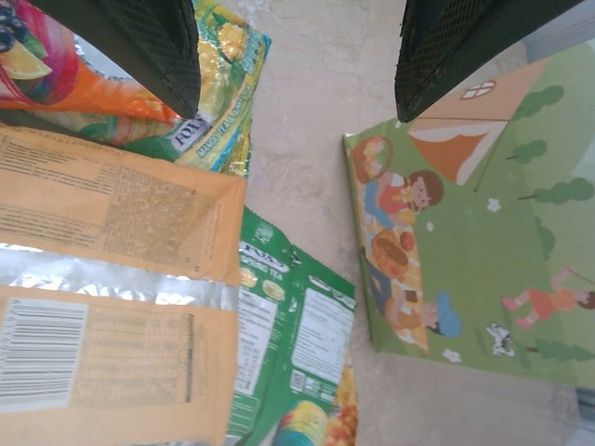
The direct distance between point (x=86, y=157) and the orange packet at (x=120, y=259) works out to 54 mm.
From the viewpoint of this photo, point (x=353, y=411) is 290 mm away.
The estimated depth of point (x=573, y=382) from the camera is 217 mm.
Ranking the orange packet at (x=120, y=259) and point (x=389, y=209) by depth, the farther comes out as point (x=389, y=209).
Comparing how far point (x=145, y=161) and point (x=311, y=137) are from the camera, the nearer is point (x=145, y=161).
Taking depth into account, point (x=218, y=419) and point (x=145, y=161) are 146 mm apart.
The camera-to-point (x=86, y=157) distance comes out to 183 mm.
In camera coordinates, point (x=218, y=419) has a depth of 195 mm.
